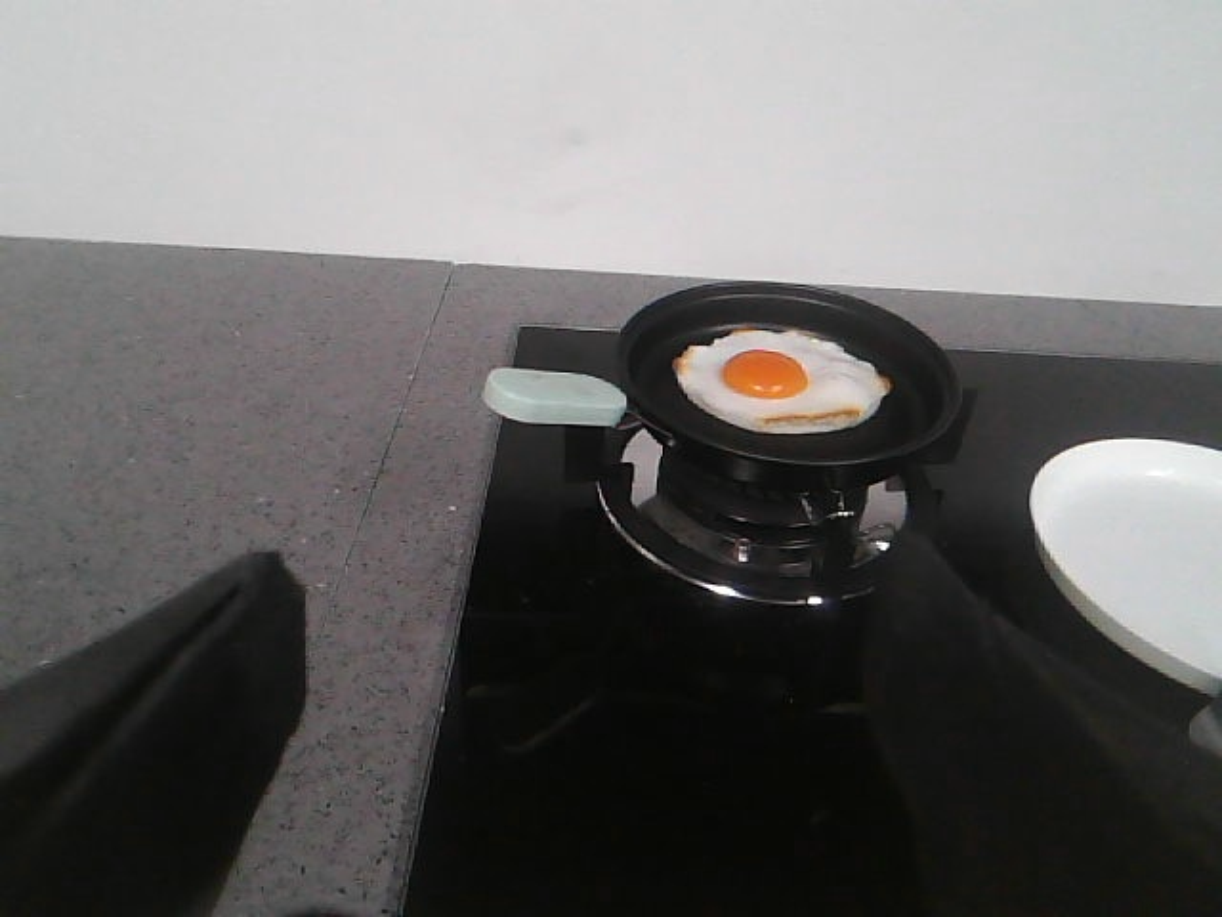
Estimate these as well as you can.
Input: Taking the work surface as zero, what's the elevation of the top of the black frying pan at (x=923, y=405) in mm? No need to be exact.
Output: 118 millimeters
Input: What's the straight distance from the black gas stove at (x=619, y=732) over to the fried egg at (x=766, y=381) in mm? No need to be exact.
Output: 181 millimeters
